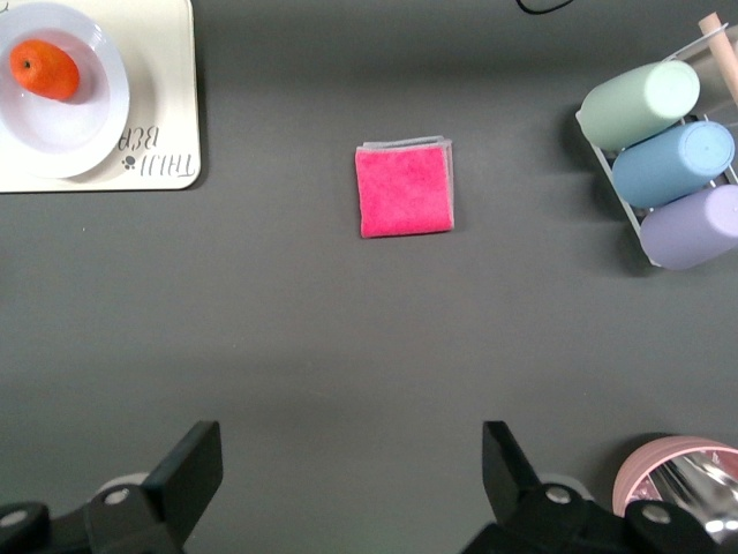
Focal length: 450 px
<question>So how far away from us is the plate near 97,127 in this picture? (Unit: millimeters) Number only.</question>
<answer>620</answer>
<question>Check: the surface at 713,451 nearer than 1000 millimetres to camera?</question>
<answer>Yes.</answer>
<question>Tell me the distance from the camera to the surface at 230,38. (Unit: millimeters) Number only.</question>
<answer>589</answer>
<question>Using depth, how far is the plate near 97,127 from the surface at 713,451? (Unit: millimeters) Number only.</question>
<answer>900</answer>
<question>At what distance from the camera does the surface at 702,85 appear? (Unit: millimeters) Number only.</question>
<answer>446</answer>
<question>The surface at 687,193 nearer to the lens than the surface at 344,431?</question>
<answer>Yes.</answer>
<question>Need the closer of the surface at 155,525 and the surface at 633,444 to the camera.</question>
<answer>surface at 155,525</answer>
